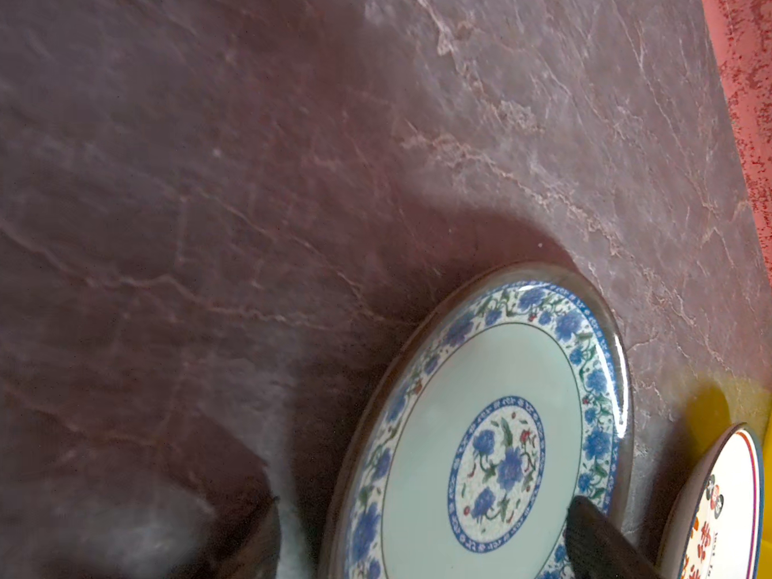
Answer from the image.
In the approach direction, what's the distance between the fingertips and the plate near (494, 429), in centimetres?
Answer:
4.5 cm.
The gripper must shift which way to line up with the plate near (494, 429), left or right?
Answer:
Right.
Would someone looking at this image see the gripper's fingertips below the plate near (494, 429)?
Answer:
Yes.
